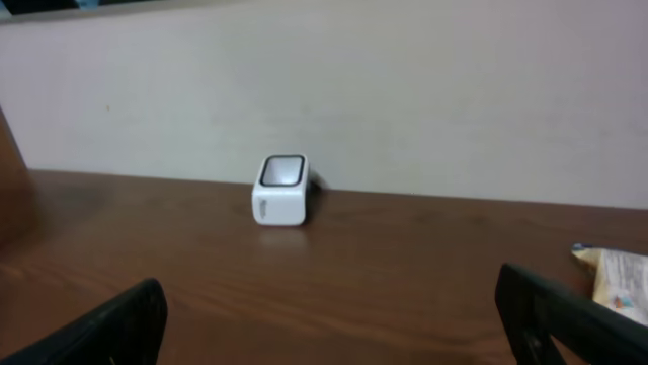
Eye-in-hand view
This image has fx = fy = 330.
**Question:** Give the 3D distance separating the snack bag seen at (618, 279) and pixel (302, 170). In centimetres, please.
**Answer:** 43.3 cm

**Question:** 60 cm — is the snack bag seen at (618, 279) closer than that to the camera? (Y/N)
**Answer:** Y

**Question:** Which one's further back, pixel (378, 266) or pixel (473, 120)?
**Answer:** pixel (473, 120)

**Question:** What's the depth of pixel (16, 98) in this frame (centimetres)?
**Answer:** 82.3 cm

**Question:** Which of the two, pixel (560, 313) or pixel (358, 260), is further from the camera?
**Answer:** pixel (358, 260)

